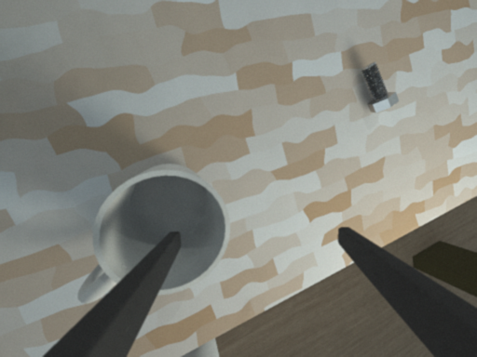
Is the gripper going to be short of the mug even after moving 0.1 m in the direction it points?
A) No B) Yes
A)
the depth at the spot at 237,12?
A) 0.190 m B) 0.356 m
A)
What lateral correction lines the TCP up with the bolt?
A) right by 0.145 m B) left by 0.145 m
A)
Please give the horizontal and the vertical move that line up the jaws with the spot at 215,66.
A) left by 0.035 m, up by 0.128 m B) right by 0.035 m, up by 0.128 m C) right by 0.035 m, down by 0.128 m D) left by 0.035 m, down by 0.128 m
A)
Left/right offset of the mug with respect to the end effector?
A) left by 0.092 m B) right by 0.092 m
A)
Please state the horizontal and vertical adjustment that aligns the gripper's axis with the spot at 237,12.
A) left by 0.015 m, up by 0.177 m B) left by 0.015 m, down by 0.177 m
A)
